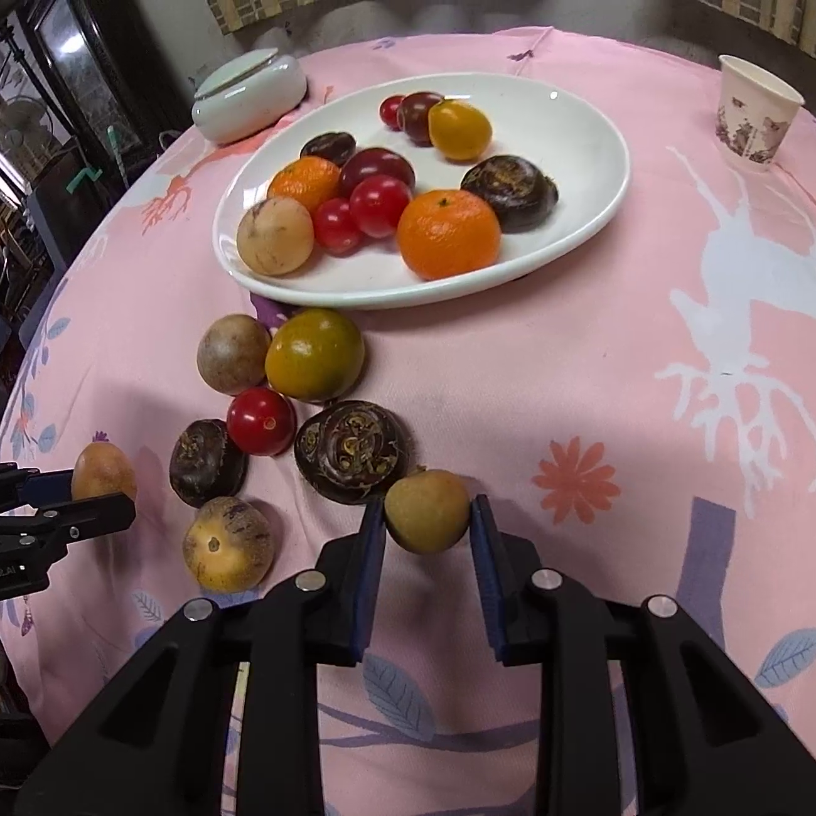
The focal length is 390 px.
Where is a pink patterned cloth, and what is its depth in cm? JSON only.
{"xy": [624, 390], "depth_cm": 14.4}
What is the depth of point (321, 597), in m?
0.07
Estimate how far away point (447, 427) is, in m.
0.15
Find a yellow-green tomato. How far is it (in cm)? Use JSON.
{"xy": [314, 355], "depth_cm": 14.2}
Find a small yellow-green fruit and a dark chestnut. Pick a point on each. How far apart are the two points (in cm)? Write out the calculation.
Small yellow-green fruit: at (427, 512), depth ~ 12.1 cm
Dark chestnut: at (351, 450), depth ~ 13.9 cm
Offset across the image ~ 3.3 cm
Depth offset = 13.9 - 12.1 = 1.8 cm
Straight-line distance = sqrt(offset across the image**2 + depth offset**2) = sqrt(3.3**2 + 1.8**2) = 3.8 cm
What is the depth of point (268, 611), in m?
0.06
